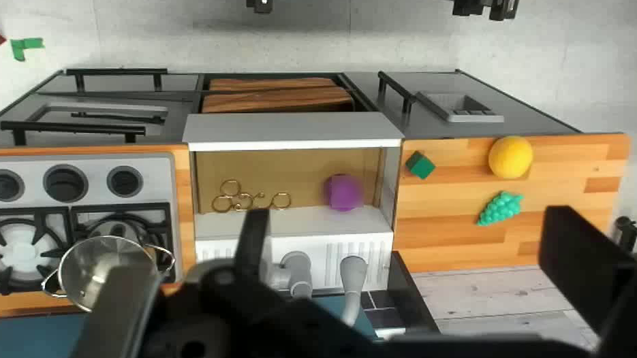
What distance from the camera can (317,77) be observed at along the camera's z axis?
127.3 cm

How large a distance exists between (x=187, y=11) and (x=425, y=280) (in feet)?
2.766

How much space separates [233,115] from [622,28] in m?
1.152

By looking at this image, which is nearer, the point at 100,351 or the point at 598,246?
the point at 100,351

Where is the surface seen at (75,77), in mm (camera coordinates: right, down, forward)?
(-524, -220, 1079)

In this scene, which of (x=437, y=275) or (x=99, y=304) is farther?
(x=437, y=275)

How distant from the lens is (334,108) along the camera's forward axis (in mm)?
1001

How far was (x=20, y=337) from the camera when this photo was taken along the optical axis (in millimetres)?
721

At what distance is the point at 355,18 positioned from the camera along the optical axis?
1.271 meters

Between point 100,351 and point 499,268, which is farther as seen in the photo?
point 499,268

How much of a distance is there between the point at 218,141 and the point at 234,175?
11.2 centimetres

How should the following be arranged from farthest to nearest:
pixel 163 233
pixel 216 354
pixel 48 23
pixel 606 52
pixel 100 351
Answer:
pixel 606 52 → pixel 48 23 → pixel 163 233 → pixel 216 354 → pixel 100 351

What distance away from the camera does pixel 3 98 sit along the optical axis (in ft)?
3.997

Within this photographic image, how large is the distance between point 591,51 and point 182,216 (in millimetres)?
1231

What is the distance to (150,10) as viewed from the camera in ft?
3.908

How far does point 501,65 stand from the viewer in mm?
1379

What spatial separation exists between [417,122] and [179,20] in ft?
2.226

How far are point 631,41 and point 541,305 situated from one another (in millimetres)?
1008

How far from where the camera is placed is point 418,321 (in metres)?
0.757

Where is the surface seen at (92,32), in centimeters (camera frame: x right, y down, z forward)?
(-53.9, -35.0, 118.9)

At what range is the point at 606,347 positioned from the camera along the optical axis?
8.7cm

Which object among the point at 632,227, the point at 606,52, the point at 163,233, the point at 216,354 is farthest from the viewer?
the point at 632,227

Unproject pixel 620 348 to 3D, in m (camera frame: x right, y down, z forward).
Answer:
(0.052, 0.029, 0.087)
